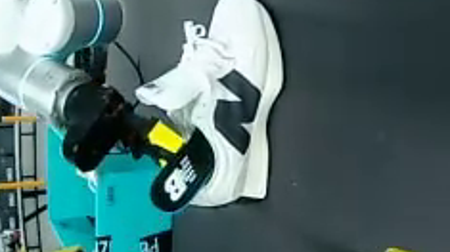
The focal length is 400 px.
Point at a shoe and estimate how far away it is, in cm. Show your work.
Location: (226, 81)
Opposite edges: (186, 23), (267, 179)
Apparent size = sqrt((267 - 186)^2 + (179 - 23)^2) = 176 px
Actual size ≈ 23.7 cm
Depth = focal length * actual size / apparent size = 400 * 23.7 / 176 = 53.9 cm
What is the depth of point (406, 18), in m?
0.377
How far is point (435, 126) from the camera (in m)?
0.356
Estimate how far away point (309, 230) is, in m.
0.485
